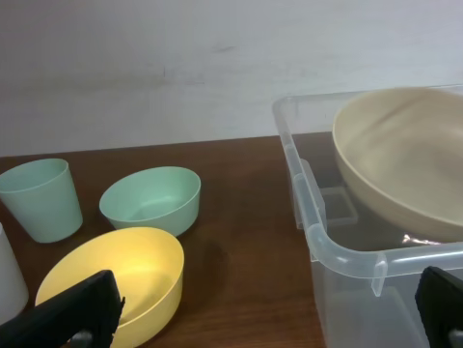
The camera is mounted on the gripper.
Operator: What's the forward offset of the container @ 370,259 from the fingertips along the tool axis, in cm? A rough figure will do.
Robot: 6 centimetres
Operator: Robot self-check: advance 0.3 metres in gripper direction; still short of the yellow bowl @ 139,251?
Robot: No
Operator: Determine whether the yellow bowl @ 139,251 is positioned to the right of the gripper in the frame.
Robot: No
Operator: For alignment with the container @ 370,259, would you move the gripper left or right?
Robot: Right
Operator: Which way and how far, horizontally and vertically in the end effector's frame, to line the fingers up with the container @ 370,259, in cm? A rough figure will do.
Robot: 5 centimetres right / 4 centimetres down
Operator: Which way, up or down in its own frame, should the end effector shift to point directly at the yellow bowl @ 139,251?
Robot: Down
